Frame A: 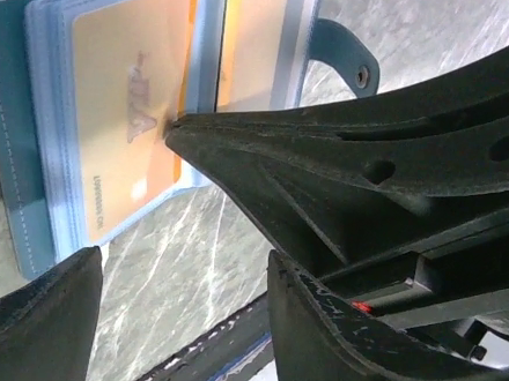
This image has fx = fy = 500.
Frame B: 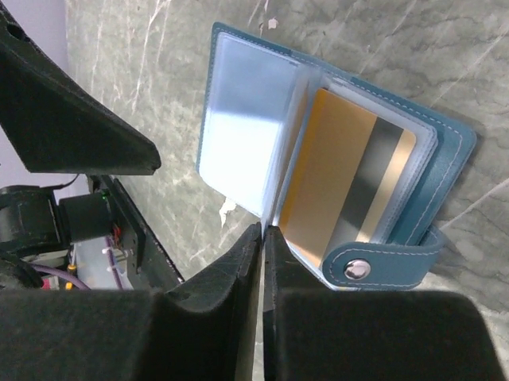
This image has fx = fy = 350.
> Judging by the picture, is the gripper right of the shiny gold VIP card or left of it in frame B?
left
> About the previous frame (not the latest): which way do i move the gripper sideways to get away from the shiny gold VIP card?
right
